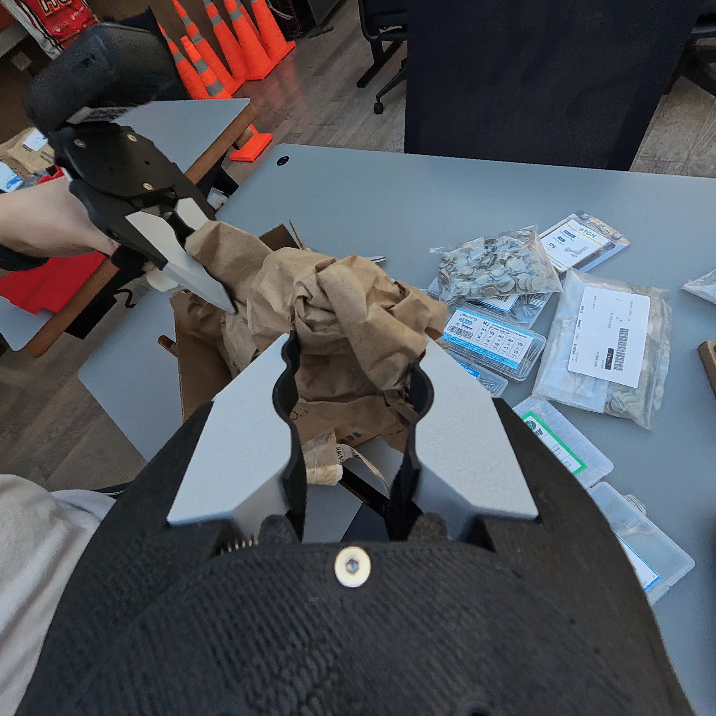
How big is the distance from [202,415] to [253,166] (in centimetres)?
285.3

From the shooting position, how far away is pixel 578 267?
398mm

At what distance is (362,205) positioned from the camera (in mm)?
598

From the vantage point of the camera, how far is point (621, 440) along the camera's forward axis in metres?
0.31

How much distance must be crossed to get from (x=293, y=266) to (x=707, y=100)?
7.440 ft

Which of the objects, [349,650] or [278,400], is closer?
[349,650]

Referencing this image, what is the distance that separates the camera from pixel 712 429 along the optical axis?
0.963 feet

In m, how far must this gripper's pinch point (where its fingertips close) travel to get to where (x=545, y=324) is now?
0.34

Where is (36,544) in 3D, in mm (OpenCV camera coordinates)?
(-245, 143, 229)

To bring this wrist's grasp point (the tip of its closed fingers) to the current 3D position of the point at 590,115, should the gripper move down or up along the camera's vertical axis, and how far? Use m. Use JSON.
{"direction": "up", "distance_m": 0.399}

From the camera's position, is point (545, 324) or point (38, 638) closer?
point (38, 638)

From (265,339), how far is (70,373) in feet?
8.39

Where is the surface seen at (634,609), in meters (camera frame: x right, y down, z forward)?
(0.045, 0.041, 0.049)

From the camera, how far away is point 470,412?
87mm

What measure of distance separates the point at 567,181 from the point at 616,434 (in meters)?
0.39

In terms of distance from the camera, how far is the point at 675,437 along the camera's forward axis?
0.30m

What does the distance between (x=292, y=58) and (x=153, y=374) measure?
3985mm

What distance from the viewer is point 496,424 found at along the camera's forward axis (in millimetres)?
83

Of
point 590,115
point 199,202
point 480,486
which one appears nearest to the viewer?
point 480,486

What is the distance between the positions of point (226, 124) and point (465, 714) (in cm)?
95.7

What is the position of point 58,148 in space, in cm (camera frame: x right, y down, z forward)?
(-20.4, -14.3, 20.5)

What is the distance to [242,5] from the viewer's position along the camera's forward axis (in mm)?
3037

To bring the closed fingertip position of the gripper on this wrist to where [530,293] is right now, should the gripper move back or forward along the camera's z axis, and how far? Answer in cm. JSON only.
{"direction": "forward", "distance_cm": 22.7}

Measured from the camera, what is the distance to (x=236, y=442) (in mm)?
78

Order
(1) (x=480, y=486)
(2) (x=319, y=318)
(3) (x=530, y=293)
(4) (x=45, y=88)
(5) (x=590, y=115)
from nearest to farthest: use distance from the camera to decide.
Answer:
(1) (x=480, y=486)
(2) (x=319, y=318)
(4) (x=45, y=88)
(3) (x=530, y=293)
(5) (x=590, y=115)

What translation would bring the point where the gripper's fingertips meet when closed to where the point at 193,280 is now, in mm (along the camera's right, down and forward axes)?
(-135, -51, 96)

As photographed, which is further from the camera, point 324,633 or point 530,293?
point 530,293
